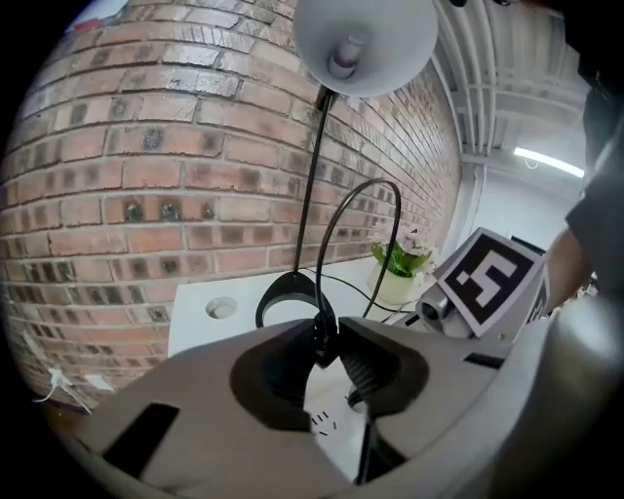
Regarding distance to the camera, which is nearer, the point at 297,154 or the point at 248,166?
the point at 248,166

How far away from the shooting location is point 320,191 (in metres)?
0.383

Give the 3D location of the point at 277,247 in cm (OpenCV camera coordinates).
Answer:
(-11.9, 0.9, 36.2)

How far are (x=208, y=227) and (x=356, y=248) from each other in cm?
49.1

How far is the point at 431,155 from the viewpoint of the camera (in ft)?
2.666

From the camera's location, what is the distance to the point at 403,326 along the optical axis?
0.128 m

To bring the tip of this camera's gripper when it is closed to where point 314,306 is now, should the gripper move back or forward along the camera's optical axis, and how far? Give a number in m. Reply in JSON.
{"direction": "forward", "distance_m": 0.177}

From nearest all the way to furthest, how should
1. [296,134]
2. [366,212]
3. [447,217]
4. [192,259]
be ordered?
[192,259] → [296,134] → [366,212] → [447,217]

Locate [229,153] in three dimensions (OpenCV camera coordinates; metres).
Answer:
(-0.179, -0.170, 0.224)

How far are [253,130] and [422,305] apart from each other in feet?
1.239

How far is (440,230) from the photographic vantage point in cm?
179.7

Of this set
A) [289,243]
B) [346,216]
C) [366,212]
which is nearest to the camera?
[289,243]

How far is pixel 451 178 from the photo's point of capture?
5.065 ft

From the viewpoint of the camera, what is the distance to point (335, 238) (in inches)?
19.09

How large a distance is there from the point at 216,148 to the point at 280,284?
299mm

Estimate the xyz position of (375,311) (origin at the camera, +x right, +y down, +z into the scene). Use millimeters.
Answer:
(116, 154, 304)

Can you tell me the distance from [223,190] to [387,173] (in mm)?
576

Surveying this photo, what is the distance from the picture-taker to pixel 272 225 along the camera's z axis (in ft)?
1.099

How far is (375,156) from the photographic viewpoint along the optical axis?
1.537 ft

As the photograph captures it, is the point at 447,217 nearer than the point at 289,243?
No

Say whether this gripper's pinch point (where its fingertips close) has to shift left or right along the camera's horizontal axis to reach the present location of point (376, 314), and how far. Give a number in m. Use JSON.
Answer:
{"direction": "right", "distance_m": 0.107}

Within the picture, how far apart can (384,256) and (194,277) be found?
44.1cm

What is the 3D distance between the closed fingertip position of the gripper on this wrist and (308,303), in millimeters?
201

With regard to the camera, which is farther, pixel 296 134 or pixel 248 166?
pixel 296 134

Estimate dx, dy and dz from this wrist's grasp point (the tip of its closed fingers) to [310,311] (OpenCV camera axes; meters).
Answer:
(-0.035, 0.080, 0.162)

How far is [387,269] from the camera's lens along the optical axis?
350 mm

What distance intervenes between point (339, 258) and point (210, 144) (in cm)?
49.2
